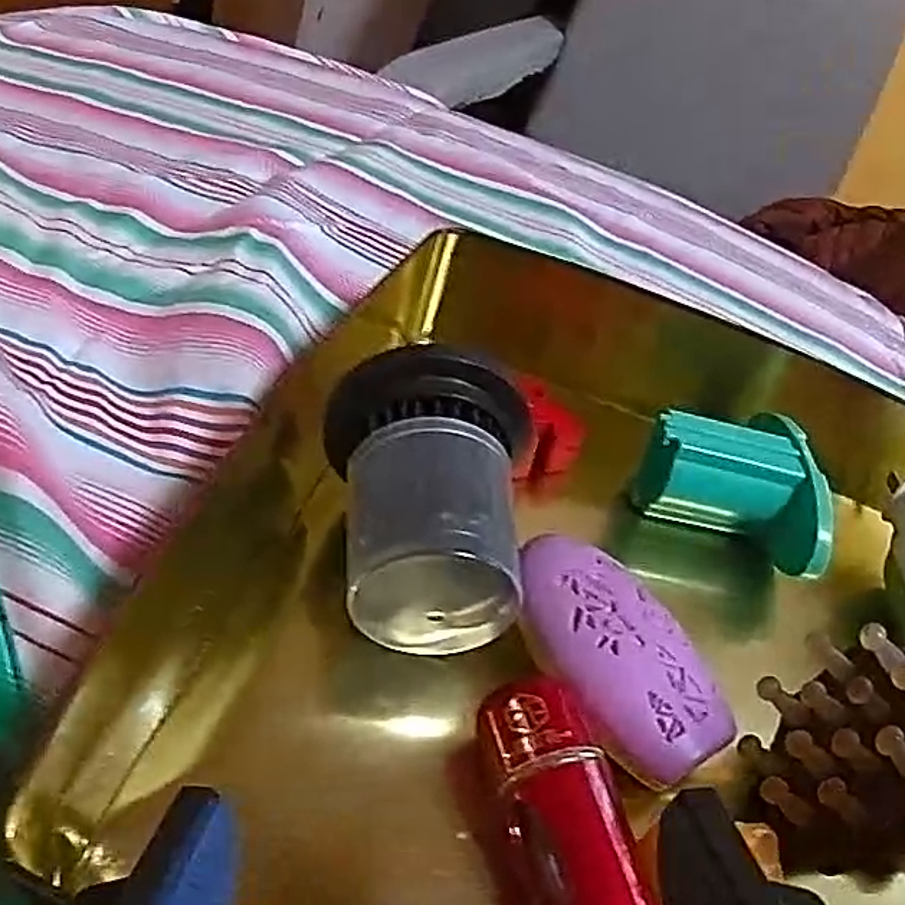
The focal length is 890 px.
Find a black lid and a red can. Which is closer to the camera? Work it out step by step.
Black lid: at (405, 383), depth ≈ 22.3 cm
Red can: at (548, 771), depth ≈ 18.5 cm
Depths: 18.5 < 22.3
Answer: red can
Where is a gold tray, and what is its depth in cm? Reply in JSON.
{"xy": [229, 675], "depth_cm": 21.0}
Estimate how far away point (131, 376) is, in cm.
28.3
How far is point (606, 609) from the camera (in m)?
0.213
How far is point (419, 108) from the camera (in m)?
0.543
